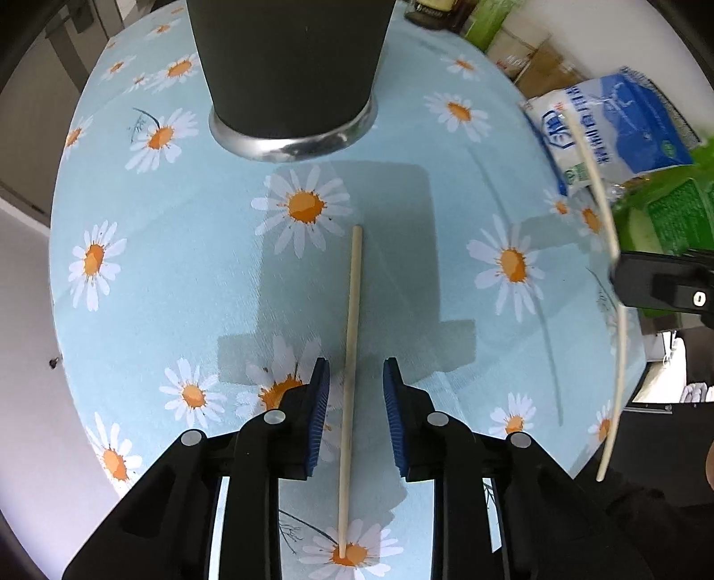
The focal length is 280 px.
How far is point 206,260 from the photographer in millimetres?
130

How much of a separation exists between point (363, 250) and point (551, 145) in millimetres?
212

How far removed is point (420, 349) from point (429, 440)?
0.233ft

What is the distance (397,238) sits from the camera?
0.148 meters

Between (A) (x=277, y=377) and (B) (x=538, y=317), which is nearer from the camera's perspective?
(A) (x=277, y=377)

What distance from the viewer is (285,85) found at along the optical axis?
9.9 cm

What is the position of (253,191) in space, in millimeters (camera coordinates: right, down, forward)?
(-59, -60, 140)

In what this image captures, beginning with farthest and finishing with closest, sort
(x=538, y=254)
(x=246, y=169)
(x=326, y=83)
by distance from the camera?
(x=538, y=254), (x=246, y=169), (x=326, y=83)

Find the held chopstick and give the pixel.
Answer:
[622, 342]

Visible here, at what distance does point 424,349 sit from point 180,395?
132 millimetres

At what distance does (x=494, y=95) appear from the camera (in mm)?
192

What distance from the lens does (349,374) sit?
0.132 meters

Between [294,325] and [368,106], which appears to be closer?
[294,325]

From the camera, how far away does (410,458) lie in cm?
6.5

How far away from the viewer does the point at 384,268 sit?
0.144m

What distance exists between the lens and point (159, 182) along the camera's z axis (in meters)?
0.132

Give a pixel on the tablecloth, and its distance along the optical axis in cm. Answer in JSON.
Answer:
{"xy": [179, 268], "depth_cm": 12.6}

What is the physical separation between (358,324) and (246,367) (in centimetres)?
6.0

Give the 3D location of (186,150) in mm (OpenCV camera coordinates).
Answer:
(-114, -98, 138)

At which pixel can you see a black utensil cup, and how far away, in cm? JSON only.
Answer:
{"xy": [290, 72], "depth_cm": 9.1}
